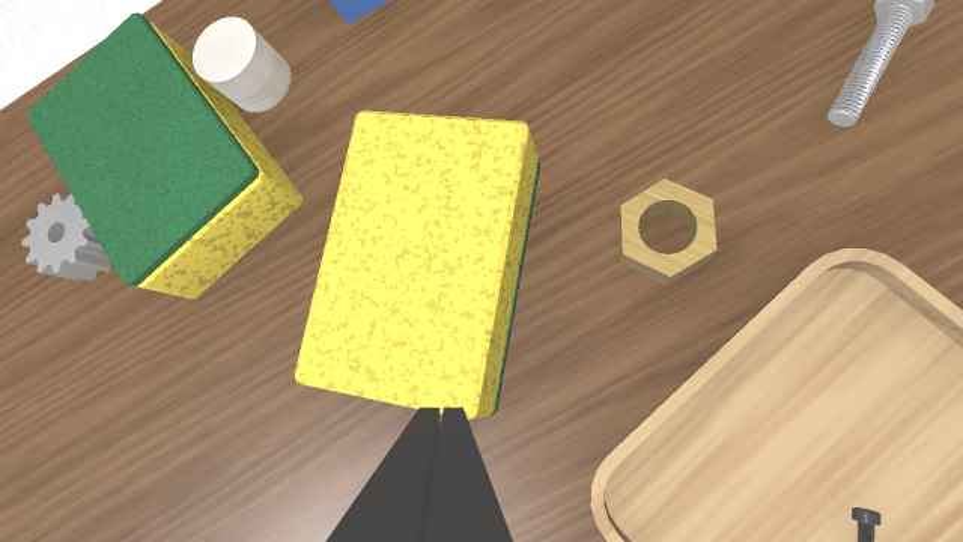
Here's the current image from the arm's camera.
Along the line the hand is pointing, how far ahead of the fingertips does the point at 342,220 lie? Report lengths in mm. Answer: 123 millimetres.
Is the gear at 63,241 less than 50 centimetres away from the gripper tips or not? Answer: Yep.
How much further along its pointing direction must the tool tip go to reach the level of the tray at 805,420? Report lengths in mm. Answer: 88 millimetres.
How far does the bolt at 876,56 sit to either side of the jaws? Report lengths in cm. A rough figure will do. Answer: Right: 15 centimetres.
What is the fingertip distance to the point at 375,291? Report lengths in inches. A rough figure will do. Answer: 4 inches.
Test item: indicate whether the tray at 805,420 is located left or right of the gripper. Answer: Right.
